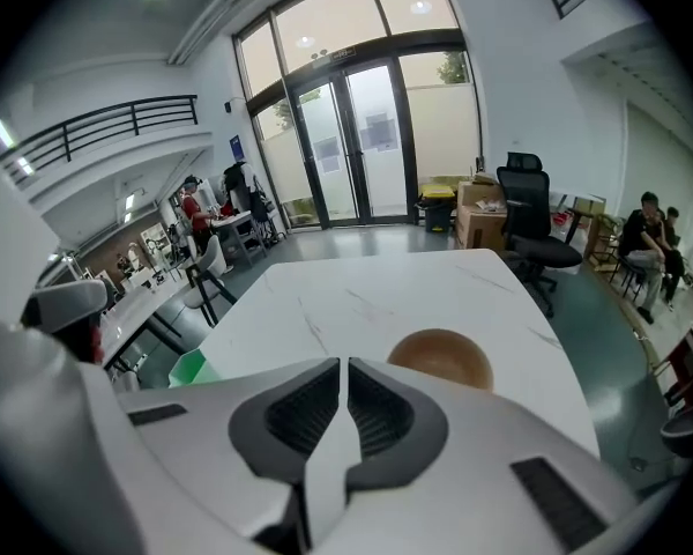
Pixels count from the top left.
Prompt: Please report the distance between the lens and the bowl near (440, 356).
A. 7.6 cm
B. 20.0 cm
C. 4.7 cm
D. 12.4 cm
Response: B.

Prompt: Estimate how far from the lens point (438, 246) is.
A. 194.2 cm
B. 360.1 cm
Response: A.

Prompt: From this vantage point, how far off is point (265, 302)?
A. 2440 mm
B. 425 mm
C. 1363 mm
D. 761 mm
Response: B.

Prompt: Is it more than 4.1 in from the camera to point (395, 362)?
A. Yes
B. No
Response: A.

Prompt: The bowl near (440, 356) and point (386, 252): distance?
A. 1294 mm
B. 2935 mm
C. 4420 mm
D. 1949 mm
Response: D.

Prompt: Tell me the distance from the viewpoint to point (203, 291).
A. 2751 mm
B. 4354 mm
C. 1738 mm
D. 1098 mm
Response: D.

